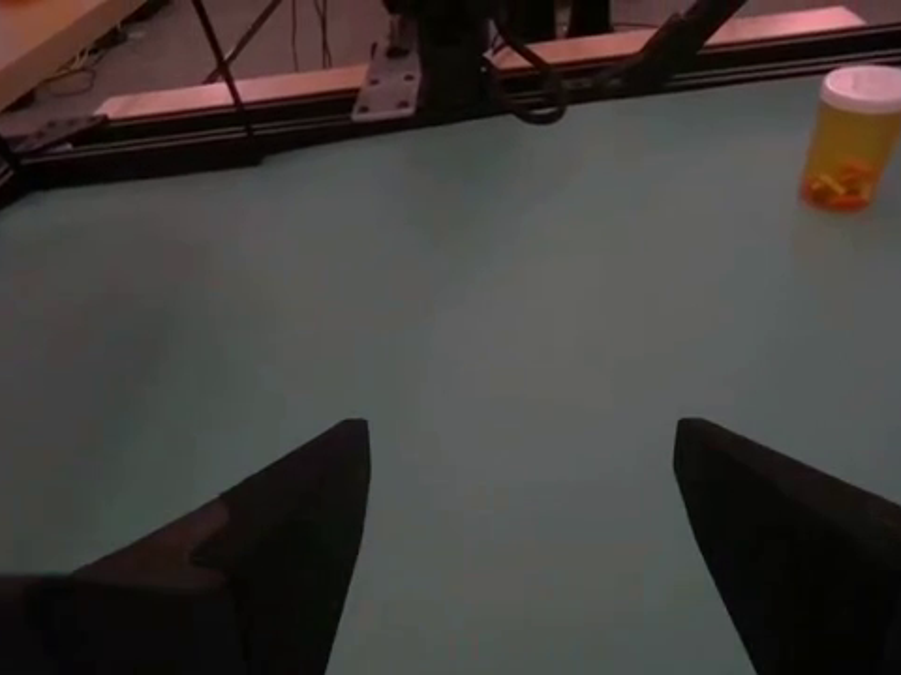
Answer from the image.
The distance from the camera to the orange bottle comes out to 31.5 centimeters.
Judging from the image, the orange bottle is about 7.4 centimeters long.
